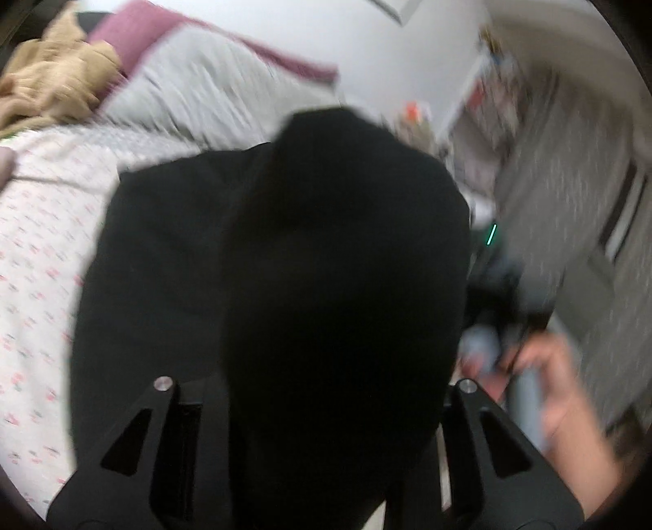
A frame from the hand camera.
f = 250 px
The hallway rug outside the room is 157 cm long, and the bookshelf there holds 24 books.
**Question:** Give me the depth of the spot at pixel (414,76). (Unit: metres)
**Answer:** 1.14 metres

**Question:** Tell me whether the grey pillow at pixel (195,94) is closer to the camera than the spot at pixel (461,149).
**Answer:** Yep

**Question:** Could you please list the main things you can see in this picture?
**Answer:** Bed, pillows, black fabric, tan cloth, grey curtains, a hand, gripper jaws

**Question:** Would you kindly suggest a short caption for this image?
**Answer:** Gripper holding black fabric beside a bed

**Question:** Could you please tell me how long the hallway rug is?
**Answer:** The hallway rug is 157 cm long.

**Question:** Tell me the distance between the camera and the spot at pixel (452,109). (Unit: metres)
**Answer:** 1.37 metres

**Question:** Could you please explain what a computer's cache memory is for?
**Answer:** Cache memory keeps frequently used data close to the processor so it can be reached more quickly than from main memory.

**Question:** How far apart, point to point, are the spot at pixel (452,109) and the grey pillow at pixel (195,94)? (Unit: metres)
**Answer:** 1.64 metres

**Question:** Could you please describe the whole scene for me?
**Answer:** A black gripper holds up a large piece of black fabric that fills the middle of the view. Behind it is a bed with a small floral print on white bedding, a pale grey pillow, something purple and a bunched tan cloth. On the right, a blurred hand holds a dark device with a small green light, with grey curtains beyond.

